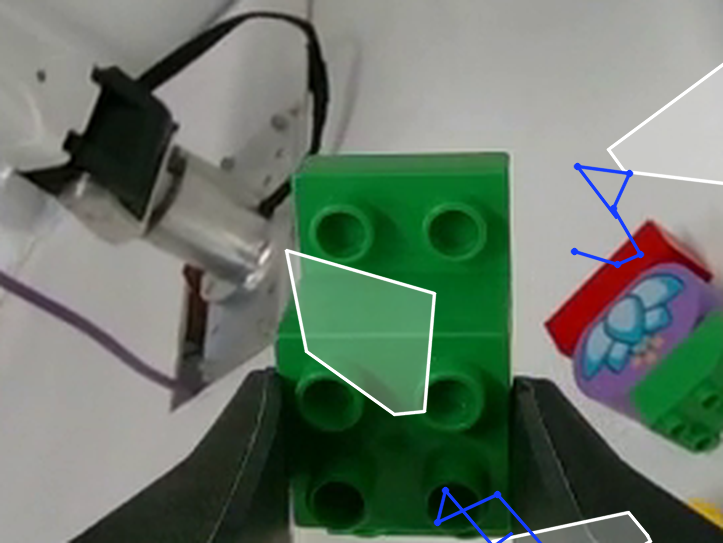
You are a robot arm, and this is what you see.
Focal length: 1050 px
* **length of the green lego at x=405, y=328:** 5.3 cm
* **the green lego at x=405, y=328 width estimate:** 3.0 cm
